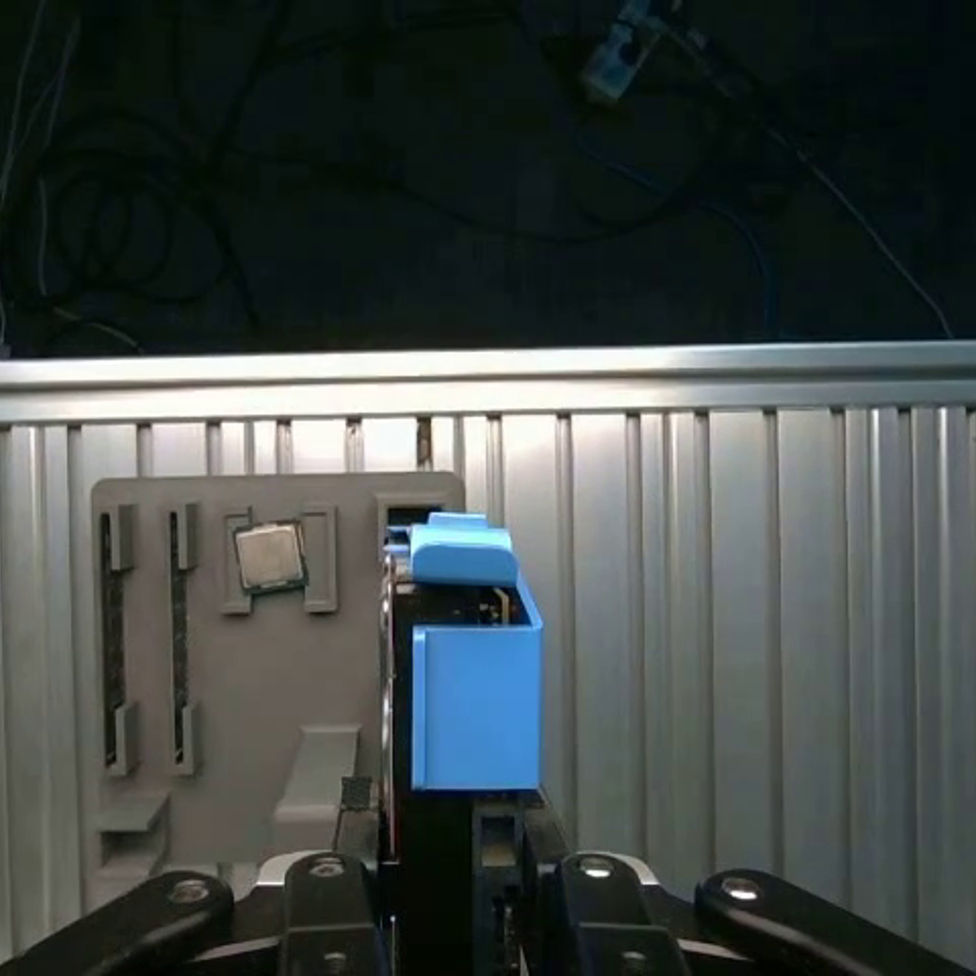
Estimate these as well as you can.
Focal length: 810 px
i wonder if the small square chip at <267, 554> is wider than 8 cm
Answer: No.
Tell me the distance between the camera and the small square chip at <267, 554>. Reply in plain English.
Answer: Approximately 43.6 cm.
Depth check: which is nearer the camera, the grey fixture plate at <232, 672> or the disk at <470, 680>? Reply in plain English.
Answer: The closer one is the disk.
